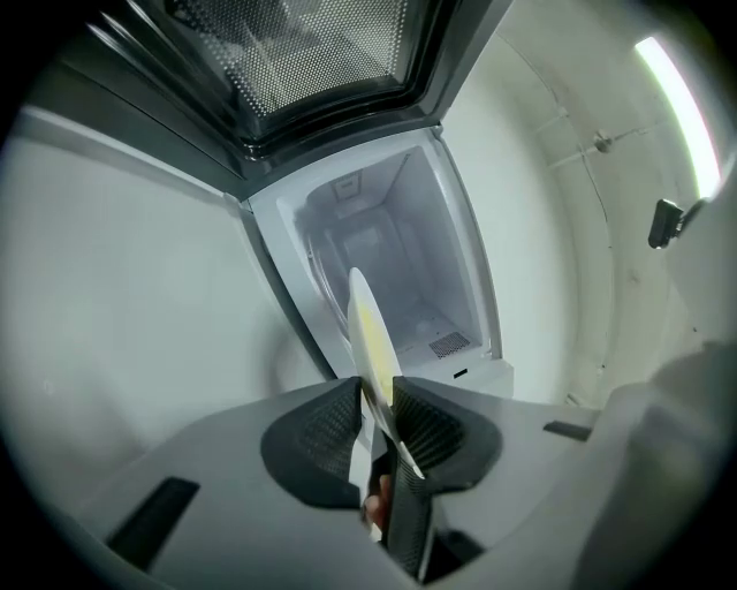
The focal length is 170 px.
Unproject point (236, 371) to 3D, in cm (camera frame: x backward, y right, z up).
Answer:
(-9.8, -9.4, -5.4)

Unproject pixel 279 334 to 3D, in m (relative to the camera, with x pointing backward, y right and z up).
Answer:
(-0.170, -0.097, -0.042)

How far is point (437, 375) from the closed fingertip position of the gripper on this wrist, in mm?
159

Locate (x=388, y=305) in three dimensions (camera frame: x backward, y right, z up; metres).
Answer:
(-0.466, 0.048, -0.030)

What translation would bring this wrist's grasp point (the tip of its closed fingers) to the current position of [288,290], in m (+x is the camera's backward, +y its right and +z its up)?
(-0.079, -0.103, 0.058)

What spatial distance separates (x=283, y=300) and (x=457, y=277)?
0.762ft

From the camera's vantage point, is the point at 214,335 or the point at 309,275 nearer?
the point at 214,335

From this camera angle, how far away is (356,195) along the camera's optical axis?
34.3cm

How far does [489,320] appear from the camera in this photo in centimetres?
21.4

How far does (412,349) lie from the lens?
29.1cm

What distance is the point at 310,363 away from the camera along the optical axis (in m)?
0.21

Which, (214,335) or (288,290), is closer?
(214,335)

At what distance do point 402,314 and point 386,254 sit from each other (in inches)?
6.30

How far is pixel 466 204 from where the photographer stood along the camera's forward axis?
17.6cm

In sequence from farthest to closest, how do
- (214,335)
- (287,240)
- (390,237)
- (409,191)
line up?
1. (390,237)
2. (409,191)
3. (287,240)
4. (214,335)

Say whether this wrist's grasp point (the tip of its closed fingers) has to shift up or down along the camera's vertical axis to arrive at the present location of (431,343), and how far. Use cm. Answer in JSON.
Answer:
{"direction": "down", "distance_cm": 3.1}

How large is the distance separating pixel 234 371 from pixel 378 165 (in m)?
0.27

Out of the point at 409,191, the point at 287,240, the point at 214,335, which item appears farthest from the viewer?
the point at 409,191

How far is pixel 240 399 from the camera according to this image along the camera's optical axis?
9.0cm

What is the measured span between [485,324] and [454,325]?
0.275ft

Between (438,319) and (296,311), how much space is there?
0.877 feet

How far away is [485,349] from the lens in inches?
8.90

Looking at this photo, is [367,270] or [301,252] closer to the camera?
[301,252]

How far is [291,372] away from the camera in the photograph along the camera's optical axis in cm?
16.2

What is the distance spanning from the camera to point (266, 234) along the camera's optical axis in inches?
6.73

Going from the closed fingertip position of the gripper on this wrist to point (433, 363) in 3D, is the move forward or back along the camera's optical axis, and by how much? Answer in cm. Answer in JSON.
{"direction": "forward", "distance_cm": 12.9}

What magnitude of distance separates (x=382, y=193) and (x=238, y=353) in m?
0.36
